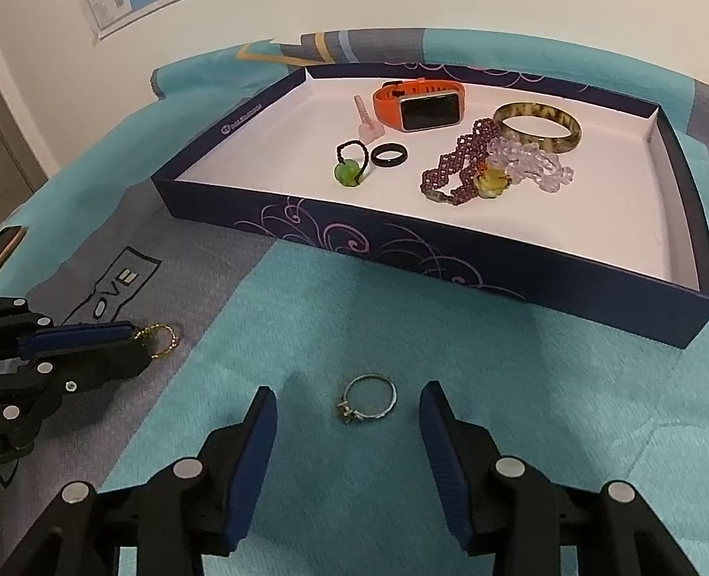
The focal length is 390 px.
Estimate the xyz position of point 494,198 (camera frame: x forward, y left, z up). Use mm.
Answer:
(187, -72, 47)

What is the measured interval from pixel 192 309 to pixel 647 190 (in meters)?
0.26

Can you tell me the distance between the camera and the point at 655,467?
0.295 ft

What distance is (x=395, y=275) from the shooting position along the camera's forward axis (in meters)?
0.17

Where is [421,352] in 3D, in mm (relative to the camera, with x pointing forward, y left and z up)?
(140, -25, -24)

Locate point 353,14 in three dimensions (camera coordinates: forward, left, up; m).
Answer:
(0.331, 0.000, 0.285)

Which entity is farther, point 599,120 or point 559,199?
point 599,120

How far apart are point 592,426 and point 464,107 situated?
0.22 metres

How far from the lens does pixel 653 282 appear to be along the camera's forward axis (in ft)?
0.34

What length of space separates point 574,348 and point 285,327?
116 mm

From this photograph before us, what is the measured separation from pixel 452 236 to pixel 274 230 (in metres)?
0.09

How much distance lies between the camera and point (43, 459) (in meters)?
0.13

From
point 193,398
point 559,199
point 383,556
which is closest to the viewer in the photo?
point 383,556

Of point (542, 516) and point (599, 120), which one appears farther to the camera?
point (599, 120)

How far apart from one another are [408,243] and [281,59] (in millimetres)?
358

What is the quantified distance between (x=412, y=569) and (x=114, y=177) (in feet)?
1.24

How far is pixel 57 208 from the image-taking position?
0.996 ft

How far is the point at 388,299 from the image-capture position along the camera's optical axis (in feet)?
0.52

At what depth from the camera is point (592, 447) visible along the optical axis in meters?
0.10

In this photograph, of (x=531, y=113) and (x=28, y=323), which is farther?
(x=531, y=113)

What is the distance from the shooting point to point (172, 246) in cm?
21.4

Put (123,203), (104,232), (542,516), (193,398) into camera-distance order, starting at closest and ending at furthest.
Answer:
(542,516) → (193,398) → (104,232) → (123,203)

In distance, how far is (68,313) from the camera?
0.625 feet
